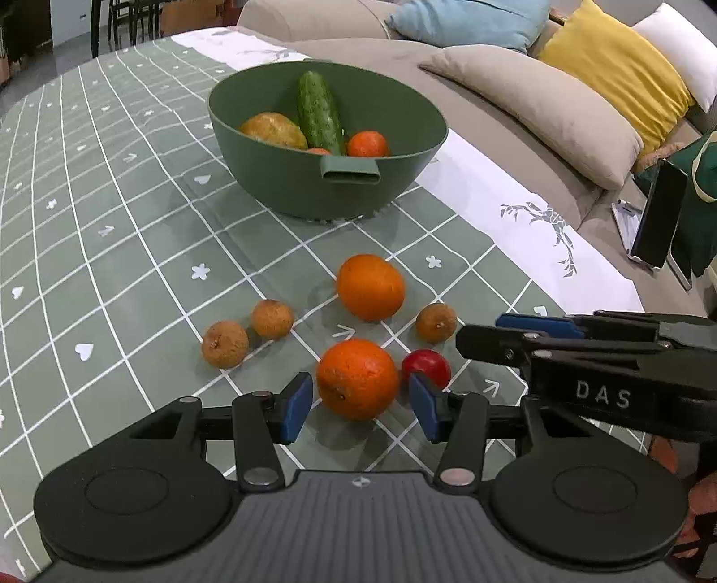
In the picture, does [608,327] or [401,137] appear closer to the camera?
[608,327]

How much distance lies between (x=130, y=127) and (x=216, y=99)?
0.191m

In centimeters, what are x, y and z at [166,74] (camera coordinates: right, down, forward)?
(-32.4, -37.7, 39.2)

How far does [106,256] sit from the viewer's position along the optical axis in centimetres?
19.9

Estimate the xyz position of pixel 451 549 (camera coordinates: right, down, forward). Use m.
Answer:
(0.014, 0.039, 0.040)

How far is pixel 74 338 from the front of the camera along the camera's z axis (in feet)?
0.530

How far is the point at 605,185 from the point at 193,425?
0.581 metres

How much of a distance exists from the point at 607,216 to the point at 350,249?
43.9 centimetres

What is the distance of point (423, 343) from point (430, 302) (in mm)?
34

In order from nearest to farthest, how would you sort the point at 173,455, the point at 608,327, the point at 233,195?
the point at 173,455, the point at 608,327, the point at 233,195

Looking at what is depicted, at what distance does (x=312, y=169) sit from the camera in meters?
0.185

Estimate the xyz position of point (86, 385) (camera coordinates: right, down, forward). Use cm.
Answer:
(-16.9, 5.3, 14.9)

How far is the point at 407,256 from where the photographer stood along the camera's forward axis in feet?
0.841

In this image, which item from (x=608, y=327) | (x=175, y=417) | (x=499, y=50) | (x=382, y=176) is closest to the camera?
(x=175, y=417)

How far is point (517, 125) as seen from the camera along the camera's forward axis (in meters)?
0.479

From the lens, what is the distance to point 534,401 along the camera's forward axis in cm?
9.1

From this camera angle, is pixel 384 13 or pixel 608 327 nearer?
pixel 608 327

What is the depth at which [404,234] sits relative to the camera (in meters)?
0.271

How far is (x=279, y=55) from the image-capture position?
19.09 inches

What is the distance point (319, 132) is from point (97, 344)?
0.777 feet

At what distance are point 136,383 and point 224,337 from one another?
0.067 metres

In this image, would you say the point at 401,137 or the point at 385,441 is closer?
the point at 385,441

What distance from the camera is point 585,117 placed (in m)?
0.411
